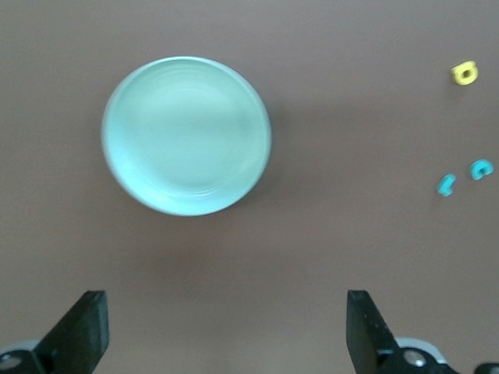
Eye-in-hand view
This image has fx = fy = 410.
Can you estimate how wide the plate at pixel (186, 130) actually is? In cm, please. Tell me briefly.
Close to 20.2 cm.
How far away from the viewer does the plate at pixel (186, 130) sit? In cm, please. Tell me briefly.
The plate at pixel (186, 130) sits about 50.9 cm away.
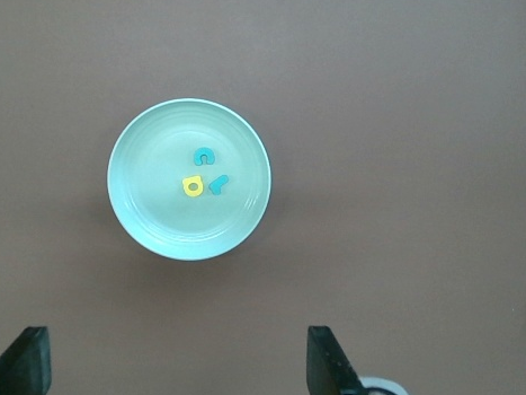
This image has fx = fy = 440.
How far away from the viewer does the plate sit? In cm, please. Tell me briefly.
The plate sits about 54.9 cm away.
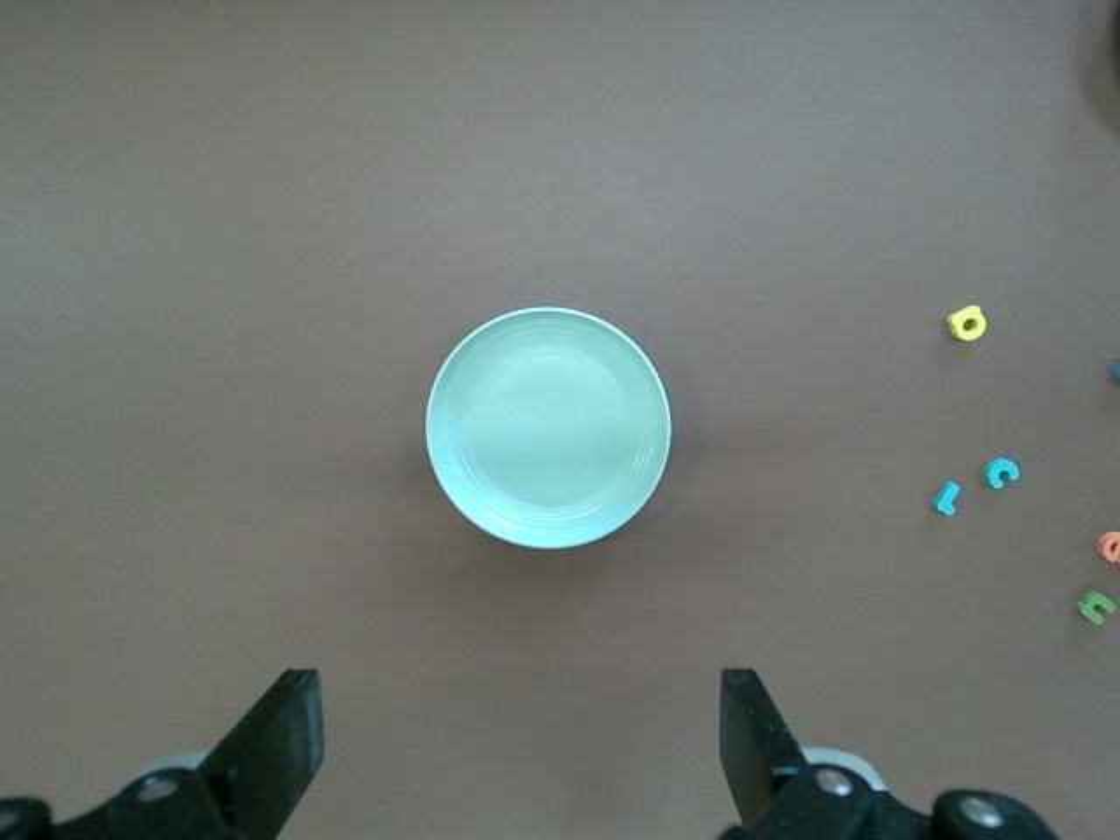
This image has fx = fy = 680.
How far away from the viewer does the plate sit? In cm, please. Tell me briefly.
The plate sits about 56.9 cm away.
